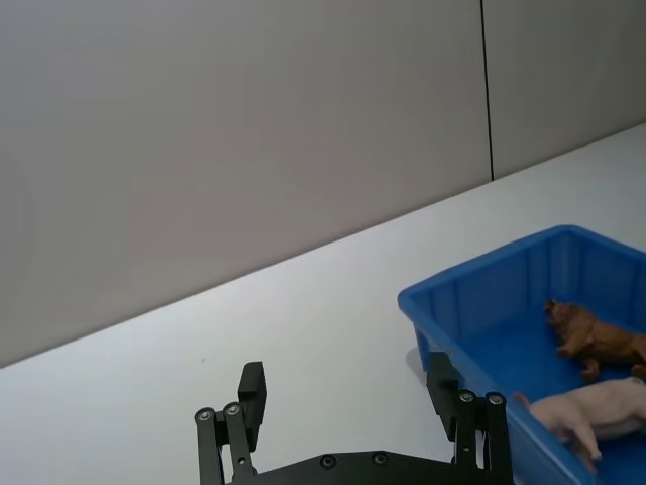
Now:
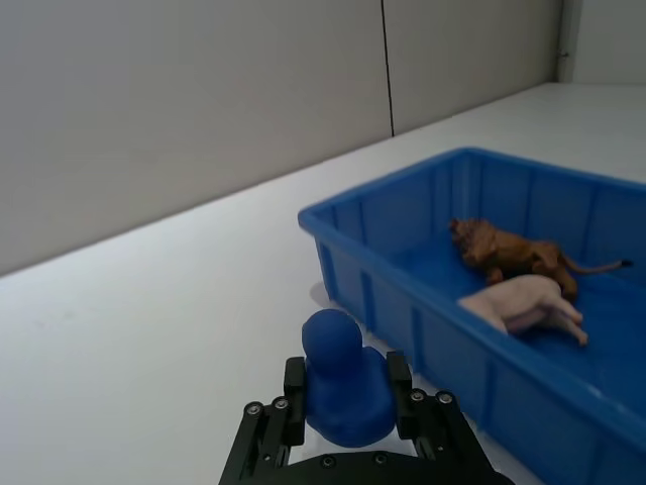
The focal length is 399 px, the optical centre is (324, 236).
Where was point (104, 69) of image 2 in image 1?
[234, 142]
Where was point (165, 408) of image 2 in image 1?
[283, 458]
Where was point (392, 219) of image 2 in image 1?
[486, 297]
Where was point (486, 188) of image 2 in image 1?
[586, 268]
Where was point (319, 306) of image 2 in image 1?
[413, 374]
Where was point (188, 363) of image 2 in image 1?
[300, 417]
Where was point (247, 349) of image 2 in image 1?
[349, 411]
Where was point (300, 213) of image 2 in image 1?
[400, 294]
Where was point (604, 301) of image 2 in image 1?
out of view
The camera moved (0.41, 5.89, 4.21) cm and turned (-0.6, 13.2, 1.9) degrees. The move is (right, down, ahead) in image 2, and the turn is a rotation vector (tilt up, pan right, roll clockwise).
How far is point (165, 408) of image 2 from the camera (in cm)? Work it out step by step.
Match in image 1: (283, 458)
Lens distortion: small
Corrected for the turn = (283, 458) rotated by (0.6, -13.2, -1.9) degrees = (195, 466)
Parallax in y = 466 - 408 = 58 px
Pixels from centre = 466 - 236 = 230 px
Depth = (focal length × move down - pixels from centre × move ahead) / parallax = (399 × 5.89 - 230 × 4.21) / 58 = (2350.11 - 968.3) / 58 = 1381.81 / 58 = 23.8 cm
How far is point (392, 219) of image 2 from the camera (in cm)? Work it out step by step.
Match in image 1: (486, 297)
Lens distortion: small
Corrected for the turn = (486, 297) rotated by (0.6, -13.2, -1.9) degrees = (388, 285)
Parallax in y = 285 - 219 = 66 px
Pixels from centre = 285 - 236 = 49 px
Depth = (focal length × move down - pixels from centre × move ahead) / parallax = (399 × 5.89 - 49 × 4.21) / 66 = (2350.11 - 206.29) / 66 = 2143.82 / 66 = 32.5 cm
